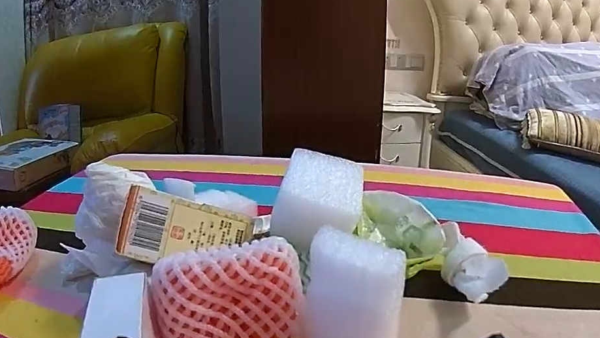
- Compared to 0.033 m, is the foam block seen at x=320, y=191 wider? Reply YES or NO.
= YES
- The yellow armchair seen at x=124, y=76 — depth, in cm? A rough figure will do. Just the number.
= 146
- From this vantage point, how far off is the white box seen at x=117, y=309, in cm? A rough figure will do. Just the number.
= 20
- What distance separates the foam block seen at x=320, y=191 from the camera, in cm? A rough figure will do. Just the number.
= 30
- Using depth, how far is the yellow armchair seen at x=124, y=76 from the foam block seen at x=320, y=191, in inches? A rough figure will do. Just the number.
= 60
